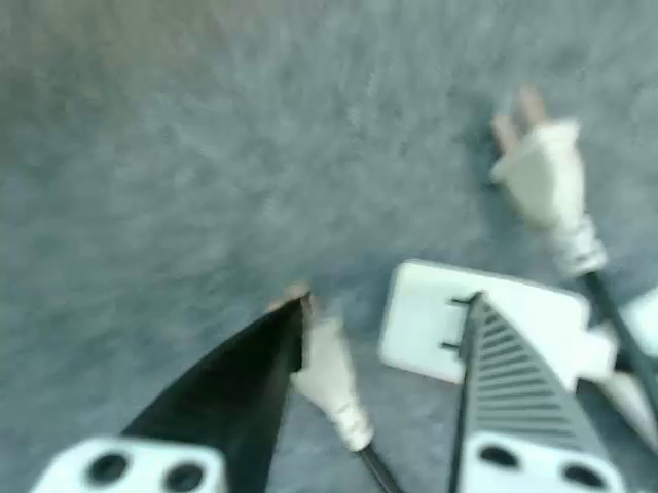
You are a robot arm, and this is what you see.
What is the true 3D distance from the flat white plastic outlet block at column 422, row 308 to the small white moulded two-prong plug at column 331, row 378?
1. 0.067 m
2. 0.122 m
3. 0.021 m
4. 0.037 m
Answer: 4.
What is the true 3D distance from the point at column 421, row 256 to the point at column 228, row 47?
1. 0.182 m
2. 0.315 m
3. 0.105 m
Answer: 3.
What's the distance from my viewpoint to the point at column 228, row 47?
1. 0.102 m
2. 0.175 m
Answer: 2.
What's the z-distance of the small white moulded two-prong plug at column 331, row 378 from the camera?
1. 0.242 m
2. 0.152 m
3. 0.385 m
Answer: 2.
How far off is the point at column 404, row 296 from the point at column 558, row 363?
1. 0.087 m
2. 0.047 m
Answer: 2.
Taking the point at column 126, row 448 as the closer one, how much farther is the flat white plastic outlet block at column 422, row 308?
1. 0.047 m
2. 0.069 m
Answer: 2.
